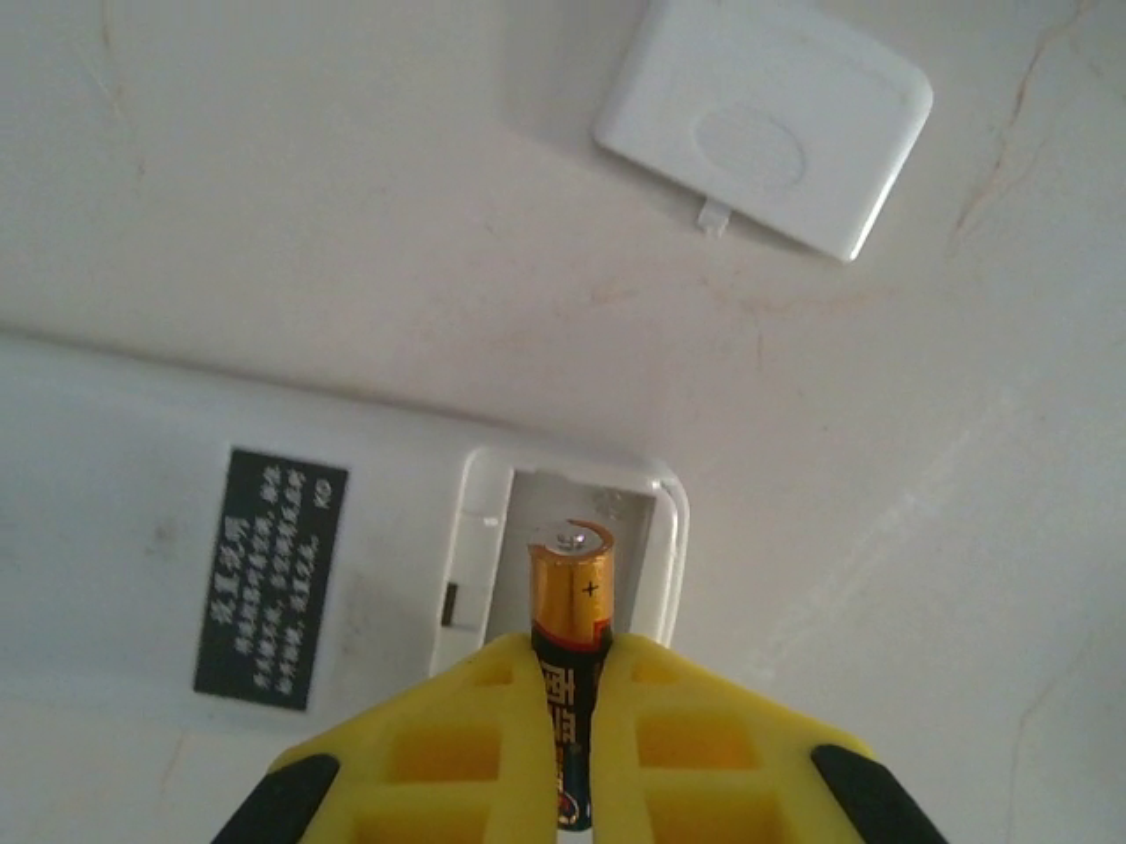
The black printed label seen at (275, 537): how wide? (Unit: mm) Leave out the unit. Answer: 17
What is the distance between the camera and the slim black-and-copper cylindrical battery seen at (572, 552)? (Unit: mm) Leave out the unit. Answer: 80
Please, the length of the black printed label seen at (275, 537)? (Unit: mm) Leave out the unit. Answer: 36
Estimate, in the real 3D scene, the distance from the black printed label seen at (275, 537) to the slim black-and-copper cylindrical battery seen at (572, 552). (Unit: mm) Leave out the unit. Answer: 47
